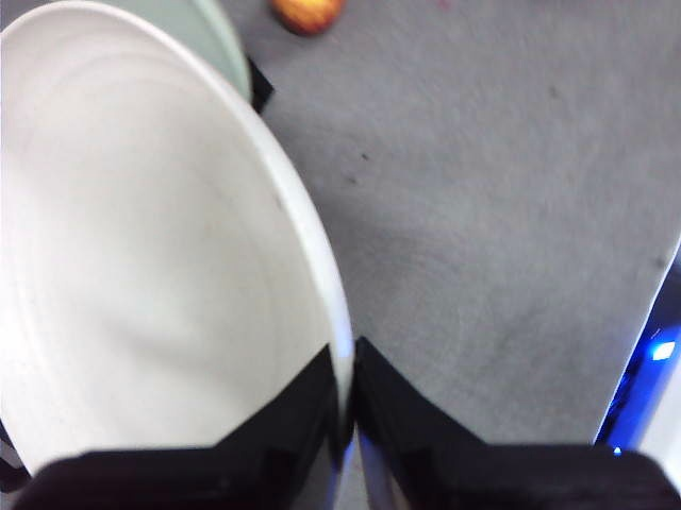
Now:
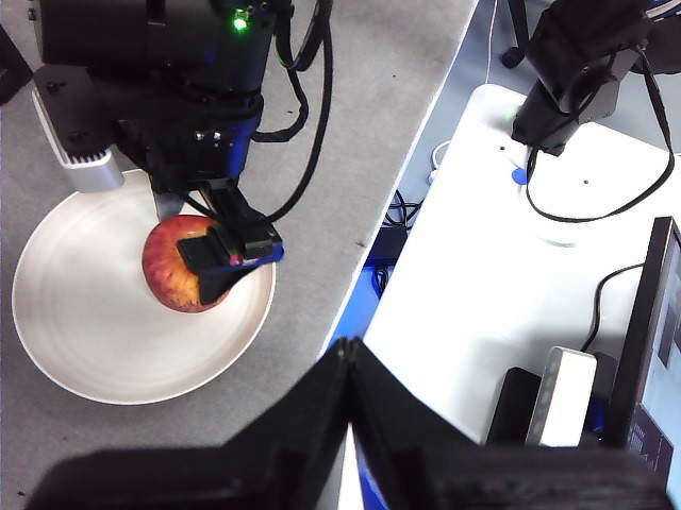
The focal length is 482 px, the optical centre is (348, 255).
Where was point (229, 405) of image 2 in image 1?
hidden
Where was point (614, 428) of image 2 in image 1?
out of view
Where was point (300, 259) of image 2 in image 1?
[579, 285]
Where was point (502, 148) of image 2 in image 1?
out of view
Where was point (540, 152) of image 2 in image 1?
out of view
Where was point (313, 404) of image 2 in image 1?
on the gripper
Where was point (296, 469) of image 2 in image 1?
on the gripper
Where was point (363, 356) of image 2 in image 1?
on the gripper
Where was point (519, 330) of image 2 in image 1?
out of view
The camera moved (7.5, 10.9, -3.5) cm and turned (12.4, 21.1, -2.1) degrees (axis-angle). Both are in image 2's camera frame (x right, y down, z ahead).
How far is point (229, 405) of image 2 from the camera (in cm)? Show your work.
Same point in image 1: hidden, so can't triangulate
Depth by eye ≈ 38.1 cm
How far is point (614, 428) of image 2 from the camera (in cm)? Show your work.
Same point in image 1: out of view, so can't triangulate
Depth by eye ≈ 28.8 cm
